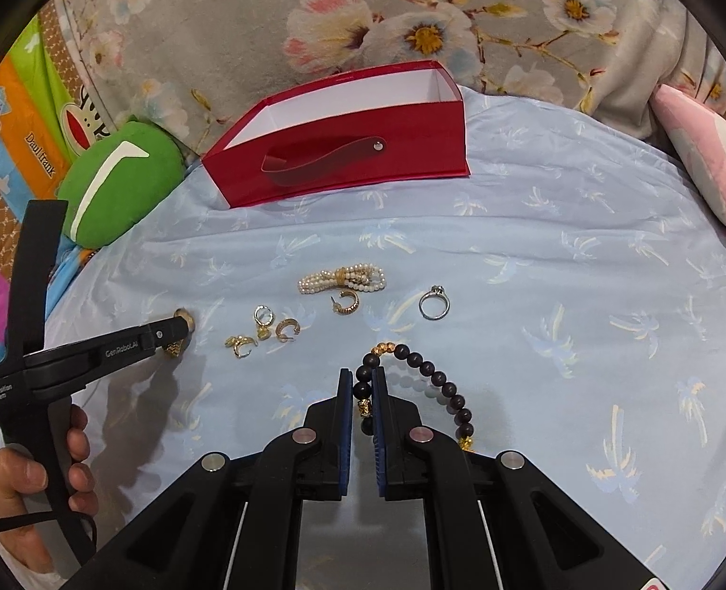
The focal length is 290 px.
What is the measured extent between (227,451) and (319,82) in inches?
21.65

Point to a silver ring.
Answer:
(434, 304)

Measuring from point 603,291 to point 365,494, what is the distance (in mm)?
214

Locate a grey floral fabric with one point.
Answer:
(361, 30)

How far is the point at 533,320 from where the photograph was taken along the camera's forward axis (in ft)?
0.553

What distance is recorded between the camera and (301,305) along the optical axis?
0.714ft

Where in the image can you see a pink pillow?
(698,153)

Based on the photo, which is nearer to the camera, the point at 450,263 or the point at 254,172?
the point at 450,263

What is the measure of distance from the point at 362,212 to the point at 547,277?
0.615ft

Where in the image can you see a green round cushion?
[117,187]

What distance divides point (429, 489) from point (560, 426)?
0.360ft

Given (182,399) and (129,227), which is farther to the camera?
(129,227)

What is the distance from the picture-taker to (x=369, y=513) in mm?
113

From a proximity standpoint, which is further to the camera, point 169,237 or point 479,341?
point 169,237

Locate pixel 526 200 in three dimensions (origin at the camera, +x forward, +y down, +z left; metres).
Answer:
(0.263, -0.100, -0.171)

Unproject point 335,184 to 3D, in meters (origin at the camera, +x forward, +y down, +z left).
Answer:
(0.339, -0.134, 0.033)

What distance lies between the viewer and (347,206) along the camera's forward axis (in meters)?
0.307

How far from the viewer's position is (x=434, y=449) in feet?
0.233

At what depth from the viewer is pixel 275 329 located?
0.206 m

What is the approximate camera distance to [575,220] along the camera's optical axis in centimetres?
23.0

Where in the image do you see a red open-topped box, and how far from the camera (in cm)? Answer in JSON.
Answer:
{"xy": [342, 144], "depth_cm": 29.3}

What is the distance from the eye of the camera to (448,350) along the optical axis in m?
0.169

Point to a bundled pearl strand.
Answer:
(342,278)
